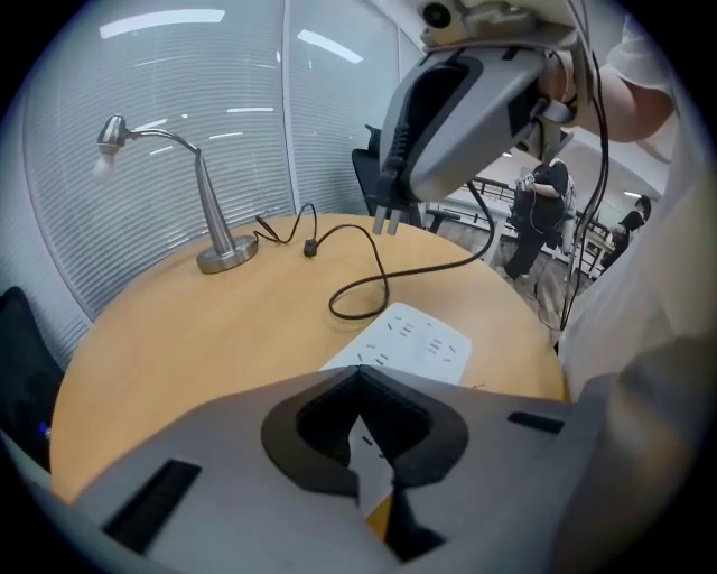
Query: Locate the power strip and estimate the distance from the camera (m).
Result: (x=409, y=343), 0.136 meters
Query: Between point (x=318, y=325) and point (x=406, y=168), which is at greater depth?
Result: point (x=318, y=325)
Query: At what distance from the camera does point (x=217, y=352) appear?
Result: 0.147 meters
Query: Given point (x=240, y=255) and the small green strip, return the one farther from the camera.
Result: I don't see the small green strip anywhere in the frame.
